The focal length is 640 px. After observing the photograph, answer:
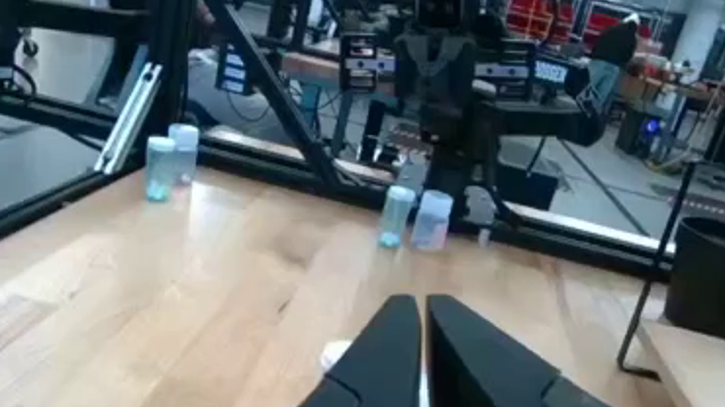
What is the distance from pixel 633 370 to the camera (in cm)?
52.7

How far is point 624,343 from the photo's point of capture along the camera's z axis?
0.539 meters

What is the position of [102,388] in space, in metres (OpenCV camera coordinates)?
(-0.150, 0.107, 0.365)

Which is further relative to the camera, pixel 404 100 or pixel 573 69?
pixel 573 69

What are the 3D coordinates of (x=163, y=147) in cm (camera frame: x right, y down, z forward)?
(-19.9, -5.5, 63.9)

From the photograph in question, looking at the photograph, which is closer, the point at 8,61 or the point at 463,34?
the point at 463,34

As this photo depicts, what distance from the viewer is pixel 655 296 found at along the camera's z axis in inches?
28.04

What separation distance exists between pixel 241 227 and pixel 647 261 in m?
0.481

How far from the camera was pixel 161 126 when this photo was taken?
0.796m

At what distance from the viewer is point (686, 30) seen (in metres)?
3.967

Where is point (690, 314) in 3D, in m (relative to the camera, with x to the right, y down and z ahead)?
(0.326, 0.110, 0.623)

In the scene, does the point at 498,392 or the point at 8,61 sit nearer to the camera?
the point at 498,392

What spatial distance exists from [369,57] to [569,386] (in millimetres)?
572

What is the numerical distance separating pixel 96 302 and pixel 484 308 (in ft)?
1.083

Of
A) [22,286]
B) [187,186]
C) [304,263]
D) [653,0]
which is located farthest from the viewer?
[653,0]

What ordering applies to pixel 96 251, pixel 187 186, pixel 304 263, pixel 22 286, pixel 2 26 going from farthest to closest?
pixel 2 26, pixel 187 186, pixel 304 263, pixel 96 251, pixel 22 286

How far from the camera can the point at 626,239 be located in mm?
821

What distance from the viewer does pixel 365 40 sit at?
0.614m

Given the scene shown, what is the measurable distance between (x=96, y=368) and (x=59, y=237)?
0.190 meters

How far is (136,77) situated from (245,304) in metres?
0.427

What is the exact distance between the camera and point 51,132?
2.628 feet

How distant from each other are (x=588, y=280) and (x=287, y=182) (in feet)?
1.224

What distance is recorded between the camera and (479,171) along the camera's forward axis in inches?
29.57
